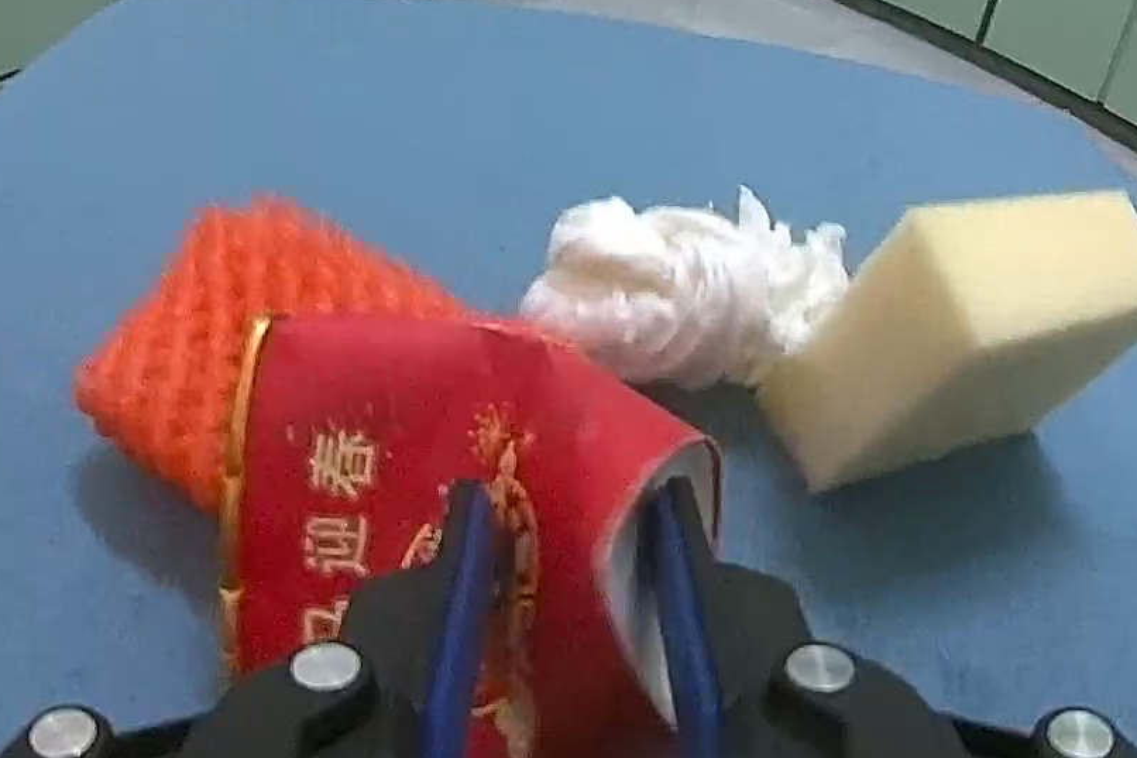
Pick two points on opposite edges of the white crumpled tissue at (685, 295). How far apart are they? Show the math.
Physical span: about 4.8 cm
Edges: (680, 206), (691, 389)
Apparent span = sqrt((691 - 680)^2 + (389 - 206)^2) = 183 px
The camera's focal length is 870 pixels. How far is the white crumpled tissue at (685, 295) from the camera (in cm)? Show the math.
Depth = focal length * physical span / apparent span = 870 * 4.8 / 183 = 22.8 cm
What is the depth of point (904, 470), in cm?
22.3
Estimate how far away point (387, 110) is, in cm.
34.4
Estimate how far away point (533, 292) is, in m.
0.23
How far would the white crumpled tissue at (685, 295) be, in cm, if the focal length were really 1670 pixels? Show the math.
Depth = focal length * physical span / apparent span = 1670 * 4.8 / 183 = 43.8 cm
